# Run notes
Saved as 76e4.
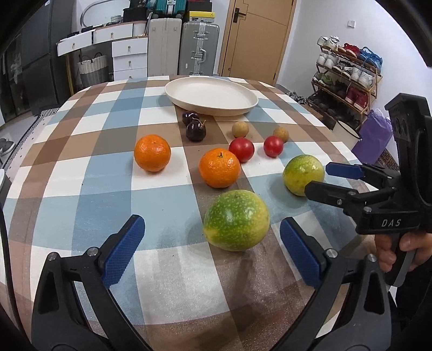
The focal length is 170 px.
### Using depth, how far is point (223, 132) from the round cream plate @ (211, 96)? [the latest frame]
18.1 centimeters.

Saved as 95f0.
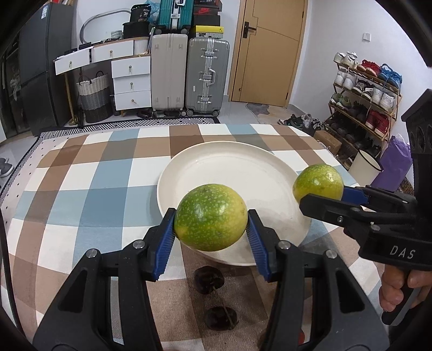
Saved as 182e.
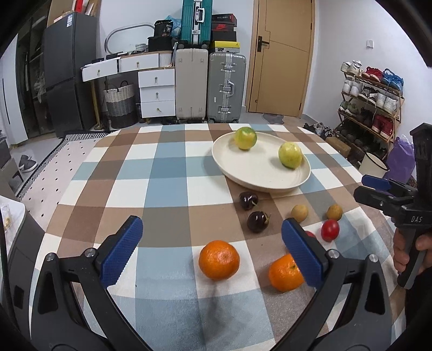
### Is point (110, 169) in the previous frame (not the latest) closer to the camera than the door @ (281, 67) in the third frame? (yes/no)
Yes.

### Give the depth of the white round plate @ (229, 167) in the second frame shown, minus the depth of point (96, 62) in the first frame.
-98.7 centimeters.

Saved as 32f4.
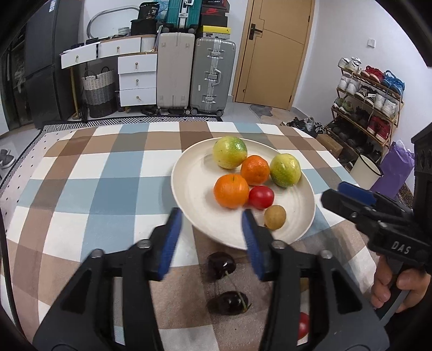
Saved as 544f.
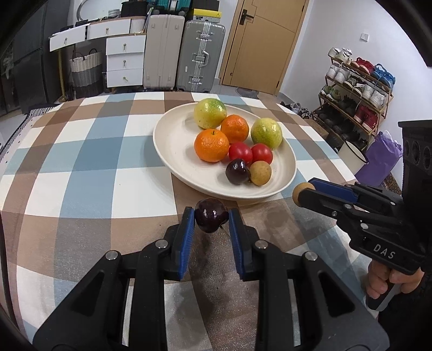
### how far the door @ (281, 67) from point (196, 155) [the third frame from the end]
269.0 centimeters.

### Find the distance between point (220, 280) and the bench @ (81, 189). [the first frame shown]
21.2 centimeters.

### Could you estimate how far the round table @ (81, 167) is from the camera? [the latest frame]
19.9 centimeters.

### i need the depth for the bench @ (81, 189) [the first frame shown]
17.9 centimeters.

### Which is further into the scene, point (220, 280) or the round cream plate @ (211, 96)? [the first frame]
The round cream plate @ (211, 96).

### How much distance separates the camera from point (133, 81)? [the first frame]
49.7 centimeters.

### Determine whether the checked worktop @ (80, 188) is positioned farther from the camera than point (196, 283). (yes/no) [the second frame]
Yes.

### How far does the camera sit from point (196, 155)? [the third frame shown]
41.8 centimeters.

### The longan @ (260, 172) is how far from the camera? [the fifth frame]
22.5 centimeters.

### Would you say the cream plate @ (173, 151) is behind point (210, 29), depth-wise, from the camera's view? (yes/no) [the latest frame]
No.

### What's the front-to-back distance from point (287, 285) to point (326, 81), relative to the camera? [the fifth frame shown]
141.5 centimeters.

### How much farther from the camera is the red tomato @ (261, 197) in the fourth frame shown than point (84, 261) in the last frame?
11.6 centimeters.

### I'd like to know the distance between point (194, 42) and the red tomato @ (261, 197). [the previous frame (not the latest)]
174.0 centimeters.

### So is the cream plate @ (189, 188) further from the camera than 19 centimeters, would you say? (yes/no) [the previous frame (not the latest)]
Yes.

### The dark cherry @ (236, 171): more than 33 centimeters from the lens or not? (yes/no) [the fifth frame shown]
No.

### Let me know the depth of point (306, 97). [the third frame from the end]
255.9 centimeters.

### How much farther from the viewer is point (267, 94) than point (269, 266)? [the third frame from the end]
227.9 centimeters.

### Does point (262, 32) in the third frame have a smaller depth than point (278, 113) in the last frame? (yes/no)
No.

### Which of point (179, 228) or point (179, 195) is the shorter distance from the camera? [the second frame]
Point (179, 228).

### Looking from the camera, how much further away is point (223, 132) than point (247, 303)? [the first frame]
19.5 centimeters.

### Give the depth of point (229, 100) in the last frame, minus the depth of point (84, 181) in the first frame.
28.0 centimeters.

